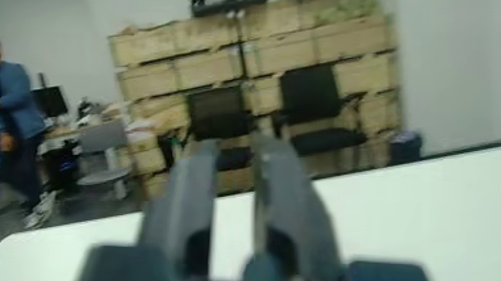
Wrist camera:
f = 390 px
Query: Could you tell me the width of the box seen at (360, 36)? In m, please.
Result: roughly 0.25 m
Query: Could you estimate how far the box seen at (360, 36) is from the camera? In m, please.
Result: roughly 2.93 m
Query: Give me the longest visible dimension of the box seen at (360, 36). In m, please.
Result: roughly 0.55 m
